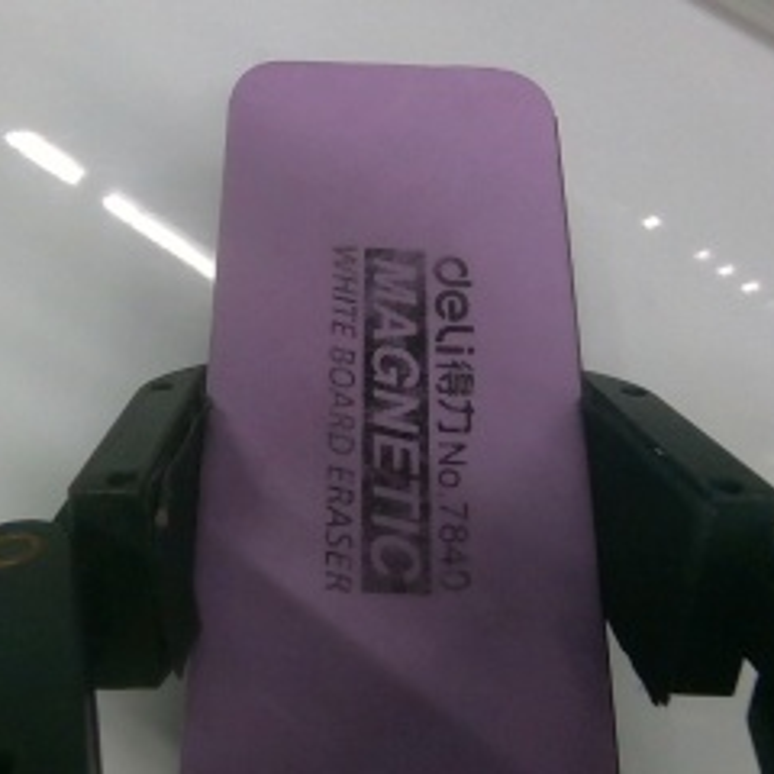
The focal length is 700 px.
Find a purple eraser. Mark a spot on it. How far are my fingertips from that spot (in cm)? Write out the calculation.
Where the fingertips would meet: pixel (373, 427), depth ≈ 11.2 cm
Purple eraser: pixel (401, 653), depth ≈ 7.4 cm
Ahead = object depth - fingertip depth = 7.4 - 11.2 = -3.8 cm
Right of the fingertips ≈ 0.0 cm
Down from the fingertips ≈ 2.2 cm
Total distance = √(ahead² + right² + down²) = √((-3.8)² + 0.0² + 2.2²) = 4.4 cm
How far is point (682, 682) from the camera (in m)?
0.070
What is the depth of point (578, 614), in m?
0.076
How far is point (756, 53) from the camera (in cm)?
16.2
